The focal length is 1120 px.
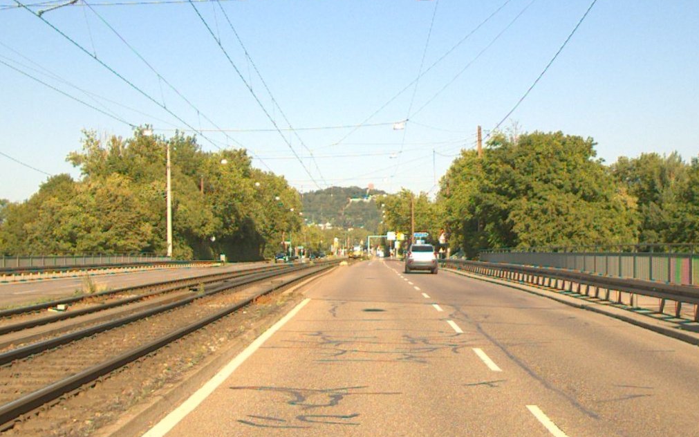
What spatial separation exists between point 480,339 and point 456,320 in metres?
4.14

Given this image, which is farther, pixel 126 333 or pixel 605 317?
pixel 605 317

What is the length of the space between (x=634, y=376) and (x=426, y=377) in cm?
254

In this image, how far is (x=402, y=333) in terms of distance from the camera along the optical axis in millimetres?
19342

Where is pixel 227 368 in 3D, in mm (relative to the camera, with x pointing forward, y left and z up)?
(13860, 1508, -1775)

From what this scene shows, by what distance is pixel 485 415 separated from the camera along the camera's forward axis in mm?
10248

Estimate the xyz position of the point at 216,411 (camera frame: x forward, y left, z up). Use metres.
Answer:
(10.47, 1.24, -1.72)

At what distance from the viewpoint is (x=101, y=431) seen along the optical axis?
8.50 metres

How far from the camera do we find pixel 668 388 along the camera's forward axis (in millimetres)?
12122

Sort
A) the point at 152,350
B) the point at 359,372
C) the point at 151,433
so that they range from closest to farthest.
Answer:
the point at 151,433 → the point at 359,372 → the point at 152,350

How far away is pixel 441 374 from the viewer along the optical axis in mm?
13470

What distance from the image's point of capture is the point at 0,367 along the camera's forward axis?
43.3 ft

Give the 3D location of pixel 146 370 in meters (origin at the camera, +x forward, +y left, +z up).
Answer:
(13.00, 2.34, -1.68)

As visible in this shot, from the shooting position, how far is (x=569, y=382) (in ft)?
41.8

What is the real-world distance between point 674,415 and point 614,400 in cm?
110

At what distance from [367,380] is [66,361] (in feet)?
13.7

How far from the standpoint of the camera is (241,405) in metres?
10.9

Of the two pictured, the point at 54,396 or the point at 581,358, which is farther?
the point at 581,358

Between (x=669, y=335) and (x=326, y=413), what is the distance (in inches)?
387

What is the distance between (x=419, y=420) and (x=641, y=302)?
16.8 meters

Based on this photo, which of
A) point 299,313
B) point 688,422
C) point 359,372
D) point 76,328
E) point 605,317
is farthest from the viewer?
point 299,313

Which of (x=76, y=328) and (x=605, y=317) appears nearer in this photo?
(x=76, y=328)

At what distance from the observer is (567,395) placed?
1167 cm
